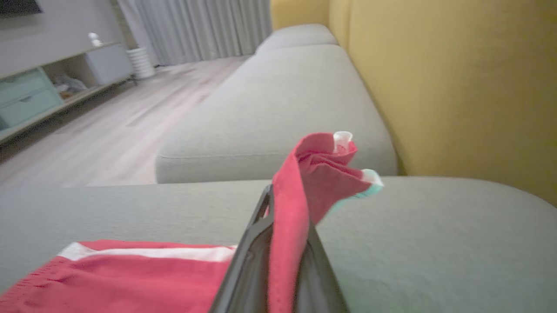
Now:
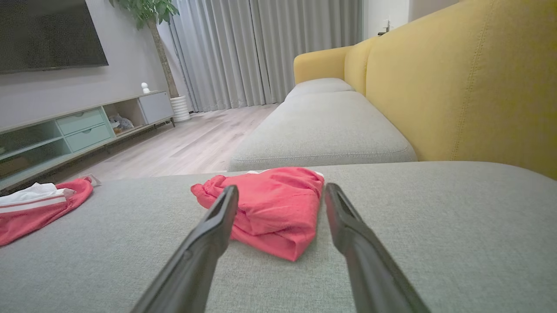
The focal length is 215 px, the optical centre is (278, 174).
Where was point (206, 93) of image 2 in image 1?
[172, 42]
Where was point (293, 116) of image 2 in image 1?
[249, 85]
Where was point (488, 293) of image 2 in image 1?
out of view
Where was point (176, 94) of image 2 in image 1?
[135, 44]
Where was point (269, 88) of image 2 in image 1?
[244, 35]
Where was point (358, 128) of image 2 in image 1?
[324, 109]
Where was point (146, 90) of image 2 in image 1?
[96, 42]
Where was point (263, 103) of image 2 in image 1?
[239, 54]
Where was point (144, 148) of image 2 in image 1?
[99, 115]
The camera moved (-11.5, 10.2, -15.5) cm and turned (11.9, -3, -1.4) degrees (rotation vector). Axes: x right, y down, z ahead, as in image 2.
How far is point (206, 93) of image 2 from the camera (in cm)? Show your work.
In image 1: (172, 42)
Lens distortion: small
With the camera's turn undone = (172, 42) rotated by (-11.9, 3, 1.4) degrees = (197, 97)
Disparity in x = 197 - 206 = -9 px, too small to triangulate
Depth by eye ≈ 375.1 cm
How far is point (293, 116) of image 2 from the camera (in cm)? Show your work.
In image 1: (249, 85)
Lens distortion: small
With the camera's turn undone = (249, 85) rotated by (-11.9, 3, 1.4) degrees = (263, 134)
Disparity in x = 263 - 293 = -30 px
Pixels from centre = 263 - 278 = -15 px
Depth = (focal length × move right - pixels from centre × move ahead) / disparity = (215 × (-11.5) - (-15) × (-15.5)) / (-30) = (-2472.5 - 232.5) / (-30) = -2705 / (-30) = 90.2 cm
